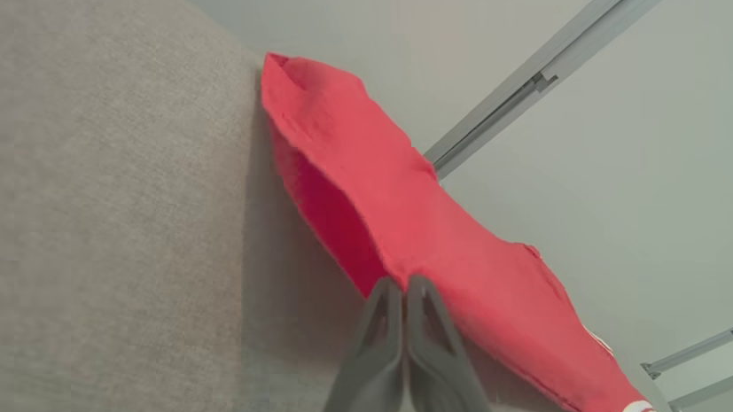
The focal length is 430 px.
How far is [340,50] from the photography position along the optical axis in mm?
649

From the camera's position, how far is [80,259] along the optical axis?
134 millimetres

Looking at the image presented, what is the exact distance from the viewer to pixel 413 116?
0.713 metres

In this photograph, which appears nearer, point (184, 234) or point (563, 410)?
point (184, 234)

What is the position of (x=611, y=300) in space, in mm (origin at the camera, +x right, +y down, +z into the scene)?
(601, 231, 985)

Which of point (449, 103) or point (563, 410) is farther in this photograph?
point (449, 103)

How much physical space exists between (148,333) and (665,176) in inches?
35.03

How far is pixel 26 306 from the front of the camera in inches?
4.61

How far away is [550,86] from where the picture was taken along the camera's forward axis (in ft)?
2.229

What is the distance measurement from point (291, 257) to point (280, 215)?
0.078ft

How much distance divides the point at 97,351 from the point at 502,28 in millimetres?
646

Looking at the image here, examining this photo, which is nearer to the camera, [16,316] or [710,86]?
[16,316]

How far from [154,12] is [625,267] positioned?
98.8 centimetres

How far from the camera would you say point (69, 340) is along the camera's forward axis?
0.118 metres

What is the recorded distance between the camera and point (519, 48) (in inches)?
25.50

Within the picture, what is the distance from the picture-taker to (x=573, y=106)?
0.697 m

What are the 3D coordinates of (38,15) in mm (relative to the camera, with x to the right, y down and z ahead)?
(-130, -75, 189)
